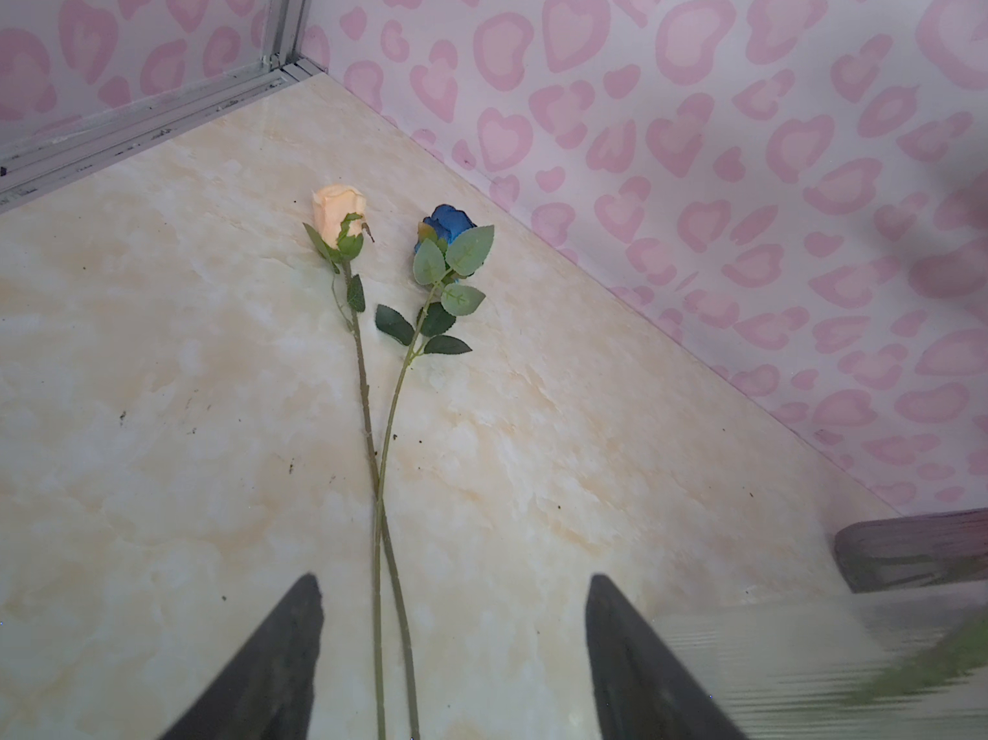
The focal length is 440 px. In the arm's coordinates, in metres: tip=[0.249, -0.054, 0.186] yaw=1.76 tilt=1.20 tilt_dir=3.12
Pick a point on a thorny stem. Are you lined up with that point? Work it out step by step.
Thorny stem: at (364, 391)
Going straight down, the gripper lands at: (270, 677)
Error right in the image ~ 0.027 m
Error up in the image ~ 0.163 m
Image right, in the arm's axes = (cos(yaw), sin(yaw)) = (cos(1.76), sin(1.76)) = (-0.188, 0.982)
Image up, in the arm's axes = (-sin(yaw), cos(yaw)) = (-0.982, -0.188)
Move = error right * image right + error up * image up = 0.027 * (-0.188, 0.982) + 0.163 * (-0.982, -0.188) = (-0.165, -0.004) m
Target = tip + move = (0.249, -0.054) + (-0.165, -0.004) = (0.084, -0.058) m
Distance to move = sqrt((-0.165)**2 + (-0.004)**2) = 0.165 m
Lined up (within 0.02 m)? 0.165 >= 0.02, so no
